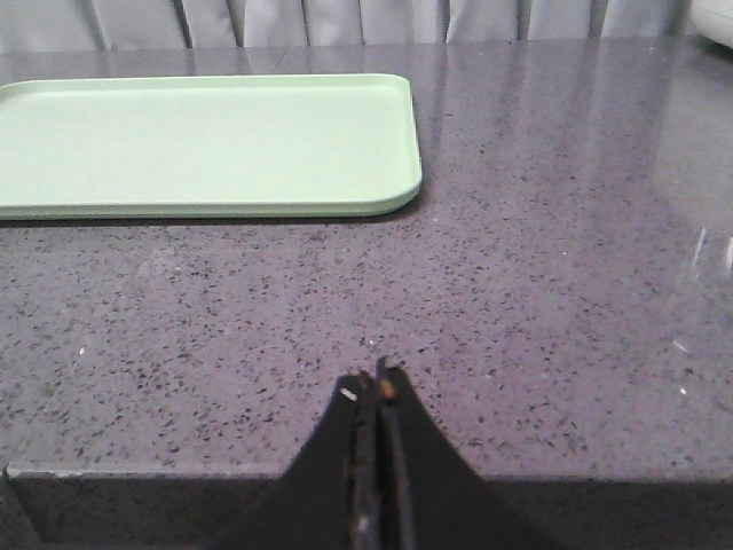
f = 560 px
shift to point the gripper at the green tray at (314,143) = 4.0 centimetres left; 0.8 centimetres up
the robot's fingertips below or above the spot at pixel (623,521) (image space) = above
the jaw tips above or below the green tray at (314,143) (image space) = below
